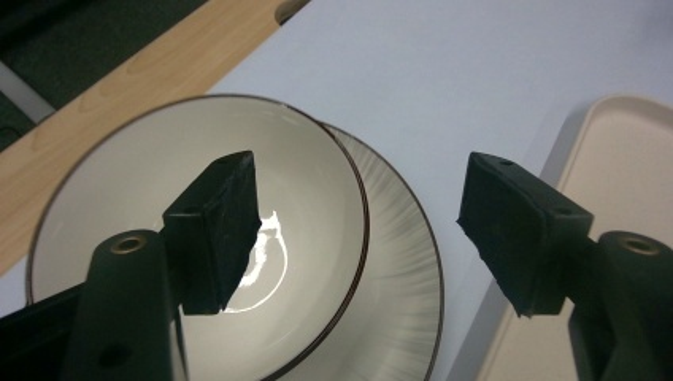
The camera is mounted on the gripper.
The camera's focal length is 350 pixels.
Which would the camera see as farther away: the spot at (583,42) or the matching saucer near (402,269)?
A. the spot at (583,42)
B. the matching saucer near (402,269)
A

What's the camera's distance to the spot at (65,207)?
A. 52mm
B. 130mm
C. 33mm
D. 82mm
B

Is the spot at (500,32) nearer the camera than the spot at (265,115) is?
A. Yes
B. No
B

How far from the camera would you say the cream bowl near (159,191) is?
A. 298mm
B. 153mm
B

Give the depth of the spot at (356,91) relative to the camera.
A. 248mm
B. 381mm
A

